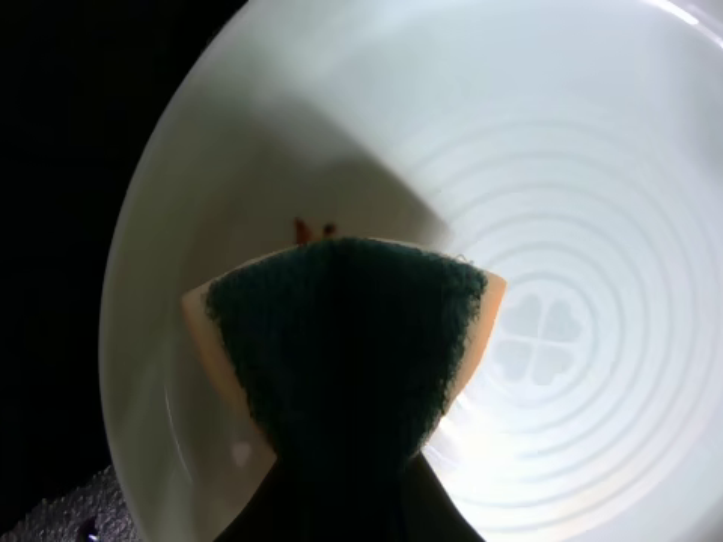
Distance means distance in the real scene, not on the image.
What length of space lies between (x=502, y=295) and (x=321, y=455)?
6.0 centimetres

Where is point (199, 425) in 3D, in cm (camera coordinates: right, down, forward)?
(-3.4, 3.2, 10.1)

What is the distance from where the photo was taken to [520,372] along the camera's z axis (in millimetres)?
120

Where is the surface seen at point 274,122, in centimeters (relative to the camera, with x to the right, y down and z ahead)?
(-1.8, -3.1, 10.2)

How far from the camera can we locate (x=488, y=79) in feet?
0.368

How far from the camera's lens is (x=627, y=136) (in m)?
0.120

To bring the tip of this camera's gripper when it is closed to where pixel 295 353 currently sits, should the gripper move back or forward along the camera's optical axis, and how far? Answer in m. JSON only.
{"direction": "back", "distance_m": 0.020}

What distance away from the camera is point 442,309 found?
79 mm

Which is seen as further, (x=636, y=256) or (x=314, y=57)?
(x=636, y=256)

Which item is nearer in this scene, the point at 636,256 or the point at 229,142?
the point at 229,142

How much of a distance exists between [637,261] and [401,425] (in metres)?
0.085

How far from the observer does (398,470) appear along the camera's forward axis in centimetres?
7.2

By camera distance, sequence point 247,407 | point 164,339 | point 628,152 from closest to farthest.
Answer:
point 247,407, point 164,339, point 628,152

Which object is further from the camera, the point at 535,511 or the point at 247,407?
the point at 535,511

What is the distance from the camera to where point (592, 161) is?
11.9 centimetres

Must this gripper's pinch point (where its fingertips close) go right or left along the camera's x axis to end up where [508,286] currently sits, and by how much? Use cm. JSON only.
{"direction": "right", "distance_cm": 3.8}

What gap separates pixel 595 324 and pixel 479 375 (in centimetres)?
3.3

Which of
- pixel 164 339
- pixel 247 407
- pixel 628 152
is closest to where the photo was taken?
pixel 247 407

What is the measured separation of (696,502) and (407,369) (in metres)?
0.113

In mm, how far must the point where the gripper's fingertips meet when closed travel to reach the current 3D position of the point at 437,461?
33

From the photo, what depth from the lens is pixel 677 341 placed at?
0.129 m

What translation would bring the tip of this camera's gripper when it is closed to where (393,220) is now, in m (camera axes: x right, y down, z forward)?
(0.011, -0.045, 0.015)

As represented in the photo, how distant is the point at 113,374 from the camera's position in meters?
0.094

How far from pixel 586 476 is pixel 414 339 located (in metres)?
0.083

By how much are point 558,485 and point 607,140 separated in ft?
0.286

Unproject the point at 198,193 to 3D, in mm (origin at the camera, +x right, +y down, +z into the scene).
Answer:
(-33, -16, 99)

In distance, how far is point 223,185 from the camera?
101 millimetres
